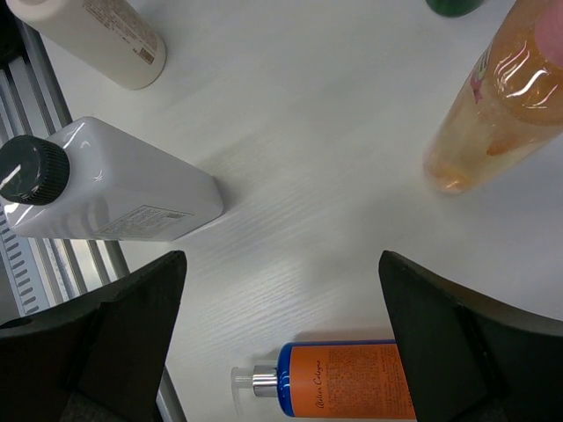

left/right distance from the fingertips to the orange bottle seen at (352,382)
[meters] right by 0.050
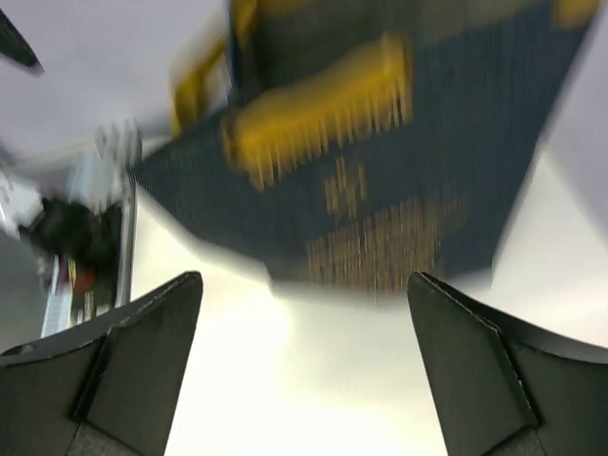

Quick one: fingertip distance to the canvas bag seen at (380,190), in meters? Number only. 0.192
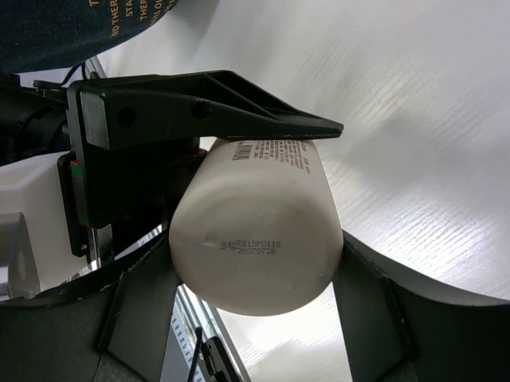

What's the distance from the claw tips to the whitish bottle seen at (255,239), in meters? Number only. 0.040
